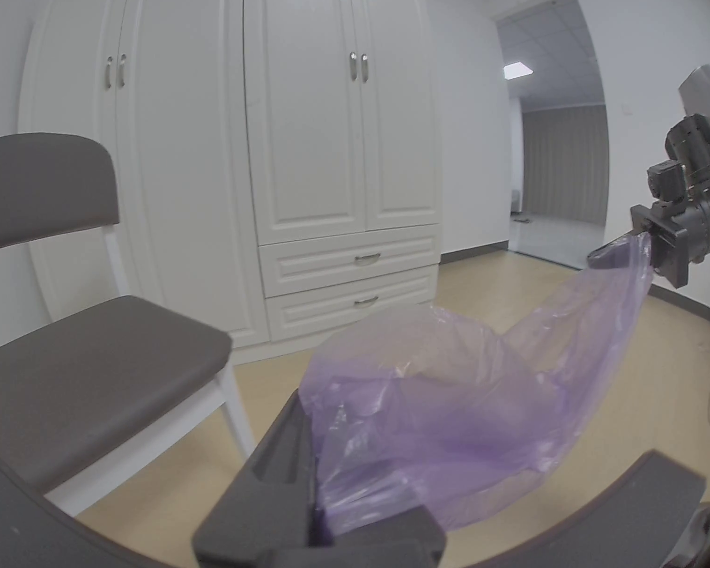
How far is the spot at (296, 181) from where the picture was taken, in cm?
72.0 centimetres
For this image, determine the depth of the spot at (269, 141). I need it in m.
0.638 metres
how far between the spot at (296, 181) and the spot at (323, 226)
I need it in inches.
7.0 inches
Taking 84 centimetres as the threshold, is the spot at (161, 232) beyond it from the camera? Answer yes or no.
no
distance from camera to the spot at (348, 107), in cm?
71.3 centimetres
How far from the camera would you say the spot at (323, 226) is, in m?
0.812 metres
